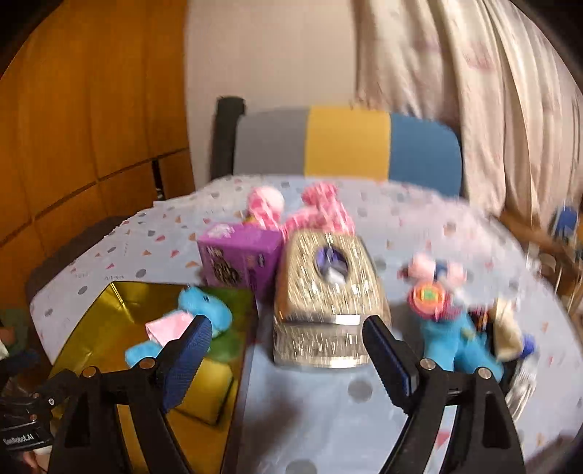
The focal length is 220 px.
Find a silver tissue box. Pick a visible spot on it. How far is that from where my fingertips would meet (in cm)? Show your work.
Where the fingertips would meet: pixel (288, 316), depth ≈ 12.9 cm
Silver tissue box: pixel (327, 287), depth ≈ 22.5 cm
Forward = object depth − fingertip depth = 22.5 − 12.9 = 9.6 cm
Right of the fingertips ≈ 4.1 cm
Down from the fingertips ≈ -0.3 cm
Distance = √(forward² + right² + down²) = √(9.6² + 4.1² + (-0.3)²) = 10.4 cm
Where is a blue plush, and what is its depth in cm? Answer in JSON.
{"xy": [451, 335], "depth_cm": 21.4}
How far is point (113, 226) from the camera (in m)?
0.66
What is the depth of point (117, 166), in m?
0.84
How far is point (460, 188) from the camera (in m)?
0.78
